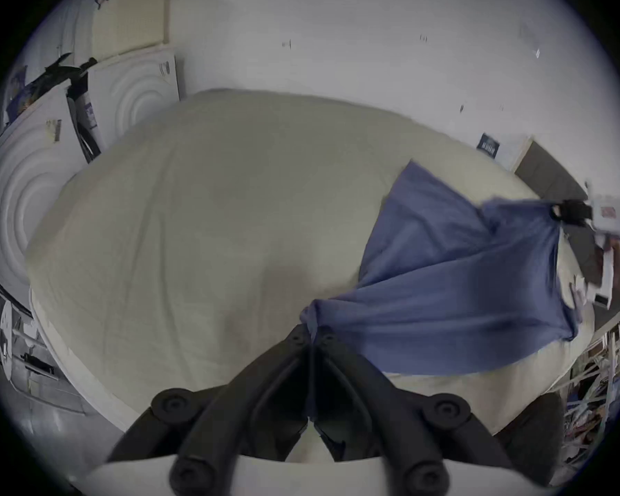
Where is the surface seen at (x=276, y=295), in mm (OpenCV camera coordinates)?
(-32, 45, 182)

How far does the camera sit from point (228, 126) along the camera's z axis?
403mm

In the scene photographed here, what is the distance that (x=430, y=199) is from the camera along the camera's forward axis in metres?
0.29

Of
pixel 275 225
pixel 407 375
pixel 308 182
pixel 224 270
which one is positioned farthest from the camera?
pixel 308 182

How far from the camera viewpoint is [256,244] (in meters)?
0.21

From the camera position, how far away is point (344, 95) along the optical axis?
792mm

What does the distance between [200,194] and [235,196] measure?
55 mm

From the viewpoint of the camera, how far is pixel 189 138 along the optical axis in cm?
35.7

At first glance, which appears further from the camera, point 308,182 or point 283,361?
point 308,182

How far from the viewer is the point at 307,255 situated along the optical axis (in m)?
0.21

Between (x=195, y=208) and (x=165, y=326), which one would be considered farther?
(x=195, y=208)

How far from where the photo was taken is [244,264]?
0.20 meters

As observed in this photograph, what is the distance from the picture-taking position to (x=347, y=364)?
0.237ft

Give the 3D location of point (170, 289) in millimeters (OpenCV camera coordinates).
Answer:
(-144, 44, 168)

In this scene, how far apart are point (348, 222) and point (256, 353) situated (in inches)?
7.22

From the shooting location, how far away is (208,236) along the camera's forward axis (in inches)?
8.28

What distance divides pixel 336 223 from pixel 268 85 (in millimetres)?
1018

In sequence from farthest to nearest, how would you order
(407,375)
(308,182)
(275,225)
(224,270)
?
(308,182)
(275,225)
(224,270)
(407,375)

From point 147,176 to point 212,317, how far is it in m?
0.31

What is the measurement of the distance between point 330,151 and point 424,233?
0.24 metres

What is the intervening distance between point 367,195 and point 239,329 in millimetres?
249

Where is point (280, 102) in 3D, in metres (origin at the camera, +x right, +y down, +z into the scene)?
(-0.114, -0.558, 0.612)

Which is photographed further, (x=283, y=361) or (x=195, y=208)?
(x=195, y=208)
